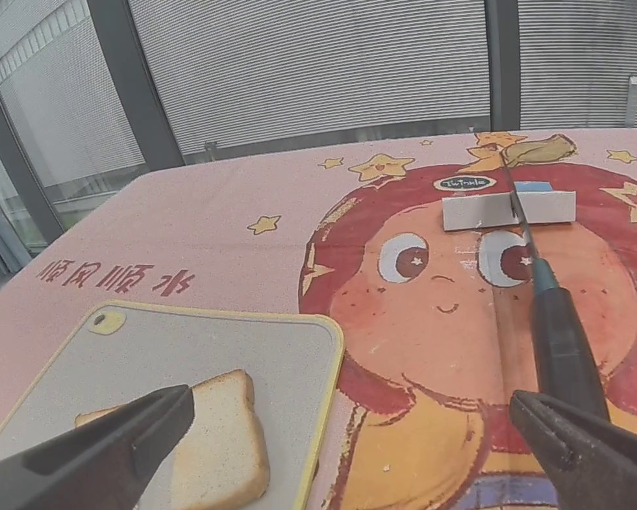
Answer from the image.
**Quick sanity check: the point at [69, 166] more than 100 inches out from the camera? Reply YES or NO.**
NO

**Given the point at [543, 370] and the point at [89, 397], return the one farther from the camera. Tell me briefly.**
It's the point at [89, 397].

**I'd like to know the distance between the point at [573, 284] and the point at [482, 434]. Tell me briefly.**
4.9 inches

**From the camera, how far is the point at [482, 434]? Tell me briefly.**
It's about 5.6 inches away.

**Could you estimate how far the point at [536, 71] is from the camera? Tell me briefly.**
34.3 inches or so.

